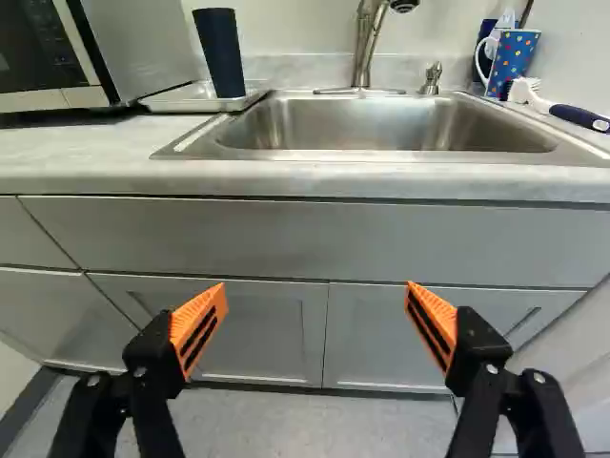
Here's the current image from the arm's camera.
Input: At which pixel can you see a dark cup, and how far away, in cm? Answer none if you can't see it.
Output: (x=220, y=56), 47.7 cm
